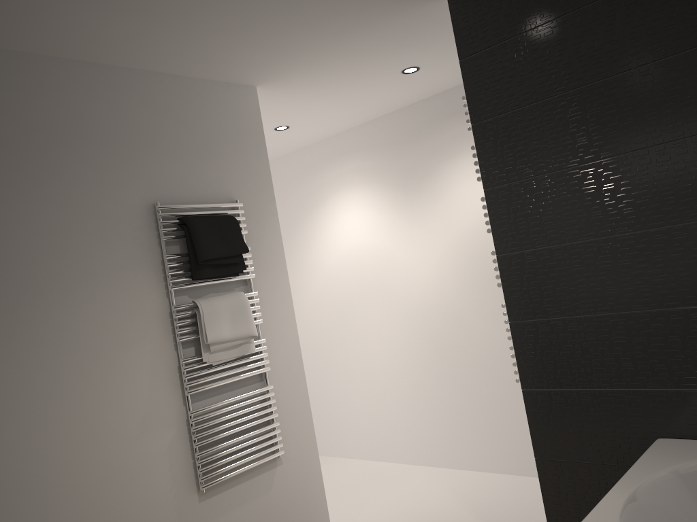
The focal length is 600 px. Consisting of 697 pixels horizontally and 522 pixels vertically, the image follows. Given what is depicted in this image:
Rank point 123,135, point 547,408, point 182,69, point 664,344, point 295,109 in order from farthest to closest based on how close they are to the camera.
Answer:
point 295,109 > point 182,69 > point 123,135 > point 547,408 > point 664,344

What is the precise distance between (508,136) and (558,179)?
28 centimetres

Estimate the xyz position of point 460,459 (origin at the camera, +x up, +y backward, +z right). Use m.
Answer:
(-1.49, -4.12, 0.76)

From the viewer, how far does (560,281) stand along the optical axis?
2330mm

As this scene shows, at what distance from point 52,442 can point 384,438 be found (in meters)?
2.80

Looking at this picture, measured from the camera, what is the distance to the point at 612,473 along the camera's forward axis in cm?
225

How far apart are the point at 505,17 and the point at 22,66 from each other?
6.31 ft

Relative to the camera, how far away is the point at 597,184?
221 cm

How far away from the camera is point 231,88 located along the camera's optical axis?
3146 millimetres

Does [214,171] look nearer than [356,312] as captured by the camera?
Yes

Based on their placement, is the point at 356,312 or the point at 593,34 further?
the point at 356,312

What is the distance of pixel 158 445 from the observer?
253 cm

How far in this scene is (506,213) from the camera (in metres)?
2.46

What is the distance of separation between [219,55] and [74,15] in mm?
707

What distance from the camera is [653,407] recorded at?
7.01ft

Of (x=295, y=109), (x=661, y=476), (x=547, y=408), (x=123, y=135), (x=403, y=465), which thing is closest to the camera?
(x=661, y=476)

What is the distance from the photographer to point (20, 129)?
233cm

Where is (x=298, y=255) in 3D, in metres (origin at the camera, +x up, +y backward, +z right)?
(-0.12, -5.05, -0.42)

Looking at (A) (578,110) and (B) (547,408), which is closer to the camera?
(A) (578,110)

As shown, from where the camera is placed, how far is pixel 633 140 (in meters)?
2.12

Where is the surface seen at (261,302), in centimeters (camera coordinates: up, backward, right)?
(-31, -305, -44)

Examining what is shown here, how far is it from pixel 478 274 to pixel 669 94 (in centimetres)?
203

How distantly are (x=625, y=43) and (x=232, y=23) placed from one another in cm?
150
